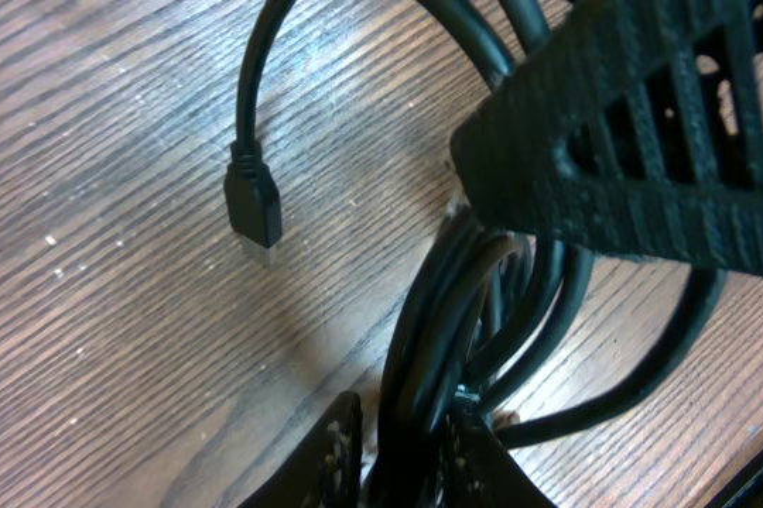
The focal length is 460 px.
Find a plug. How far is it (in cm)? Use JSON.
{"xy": [252, 191], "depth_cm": 15.0}
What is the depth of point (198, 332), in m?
0.16
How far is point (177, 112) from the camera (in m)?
0.15
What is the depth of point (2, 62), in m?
0.14
